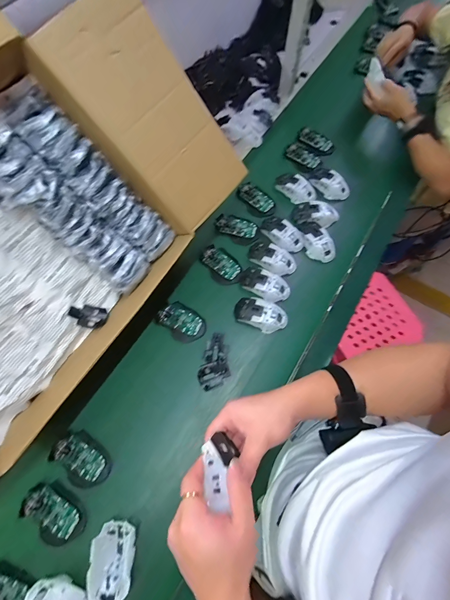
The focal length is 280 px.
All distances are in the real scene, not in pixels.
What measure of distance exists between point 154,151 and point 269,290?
13.89 inches

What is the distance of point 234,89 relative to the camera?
2.980ft

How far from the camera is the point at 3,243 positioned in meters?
0.461

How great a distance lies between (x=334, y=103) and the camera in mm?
1220

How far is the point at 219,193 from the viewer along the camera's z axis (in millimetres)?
560

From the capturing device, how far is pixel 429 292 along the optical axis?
1.472m

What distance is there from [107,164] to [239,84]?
26.79 inches

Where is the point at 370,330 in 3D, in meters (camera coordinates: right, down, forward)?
(0.467, 0.099, 0.910)

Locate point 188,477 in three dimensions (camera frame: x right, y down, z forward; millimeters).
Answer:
(-40, 196, 313)

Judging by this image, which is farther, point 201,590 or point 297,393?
point 297,393

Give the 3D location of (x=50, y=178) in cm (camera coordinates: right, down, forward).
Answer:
(-26.6, -18.6, 43.5)

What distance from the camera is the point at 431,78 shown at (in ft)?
2.909

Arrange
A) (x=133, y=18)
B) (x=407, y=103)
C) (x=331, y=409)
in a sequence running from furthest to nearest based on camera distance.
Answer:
(x=407, y=103) → (x=133, y=18) → (x=331, y=409)

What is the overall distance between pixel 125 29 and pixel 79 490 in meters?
0.762

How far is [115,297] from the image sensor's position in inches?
22.21

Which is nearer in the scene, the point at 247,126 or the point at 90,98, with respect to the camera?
the point at 90,98

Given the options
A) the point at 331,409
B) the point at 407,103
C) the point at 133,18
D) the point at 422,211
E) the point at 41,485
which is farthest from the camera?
the point at 422,211

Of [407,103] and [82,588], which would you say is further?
[407,103]

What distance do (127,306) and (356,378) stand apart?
16.62 inches

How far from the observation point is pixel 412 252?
4.577 feet

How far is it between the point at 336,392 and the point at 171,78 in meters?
0.543

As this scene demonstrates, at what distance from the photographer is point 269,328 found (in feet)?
2.032

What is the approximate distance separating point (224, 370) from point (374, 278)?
26.23 inches
